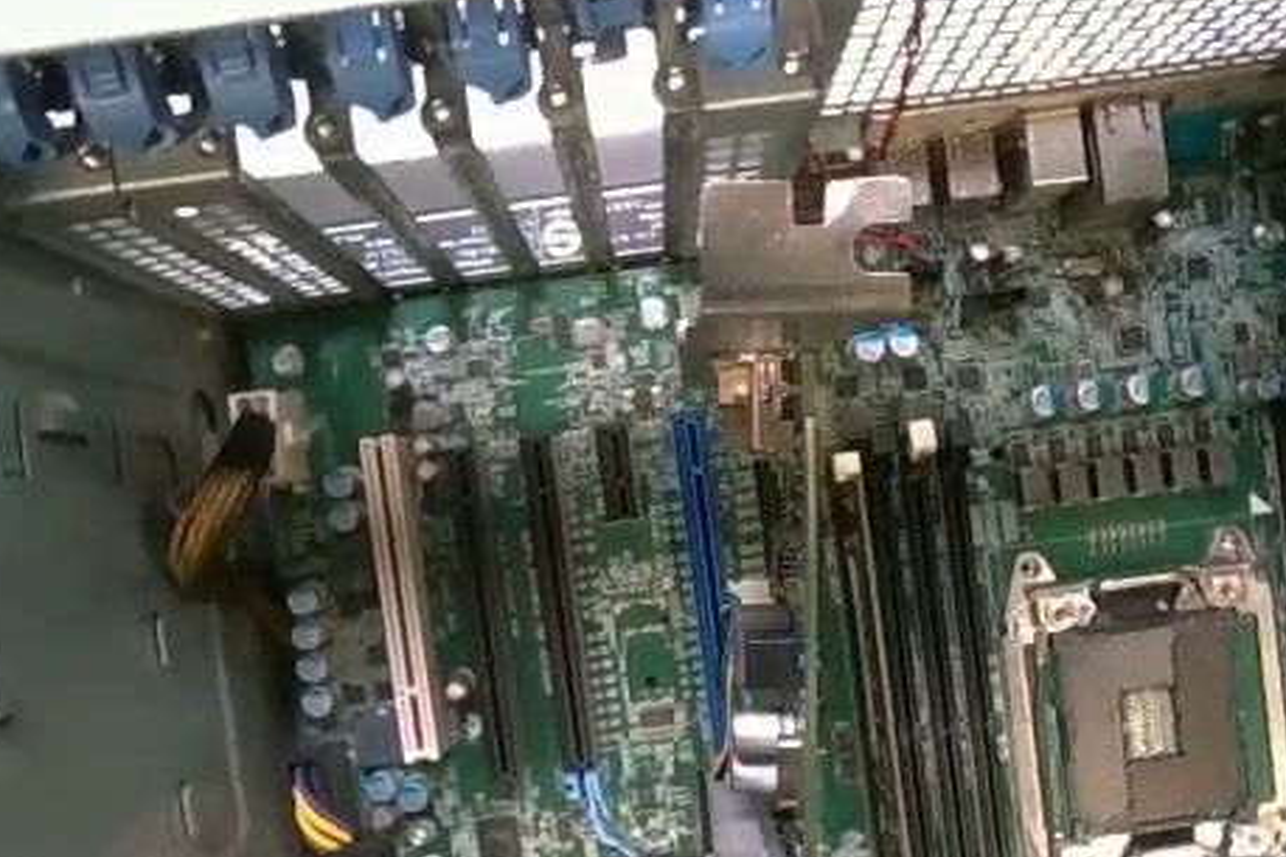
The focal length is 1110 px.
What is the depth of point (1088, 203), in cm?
28.1
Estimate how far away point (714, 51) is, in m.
0.184
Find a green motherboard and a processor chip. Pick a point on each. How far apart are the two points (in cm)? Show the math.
Green motherboard: at (1107, 372), depth ≈ 30.1 cm
Processor chip: at (1144, 689), depth ≈ 30.2 cm
Offset in the image plane ≈ 8.7 cm
Depth offset = 30.2 - 30.1 = 0.1 cm
Distance = sqrt(offset in the image plane^2 + depth offset^2) = sqrt(8.7^2 + 0.1^2) = 8.7 cm
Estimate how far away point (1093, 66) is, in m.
0.248
